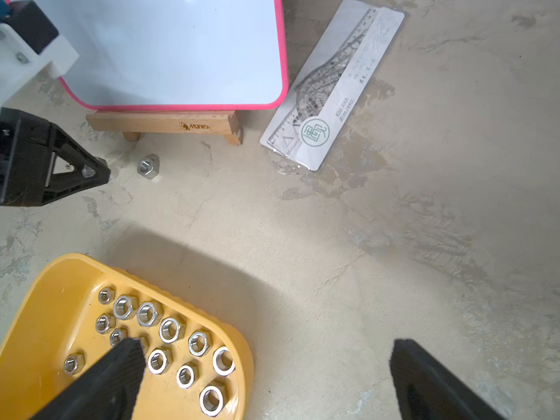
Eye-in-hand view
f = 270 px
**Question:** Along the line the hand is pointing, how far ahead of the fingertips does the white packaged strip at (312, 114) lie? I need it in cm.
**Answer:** about 26.3 centimeters

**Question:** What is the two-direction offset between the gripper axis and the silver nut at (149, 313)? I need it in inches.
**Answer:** 5.3 inches to the left, 5.9 inches down

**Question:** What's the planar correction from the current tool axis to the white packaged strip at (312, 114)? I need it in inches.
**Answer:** 2.0 inches to the right, 1.5 inches up

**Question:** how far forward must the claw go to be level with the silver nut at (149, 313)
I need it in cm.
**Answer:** about 15.7 centimeters

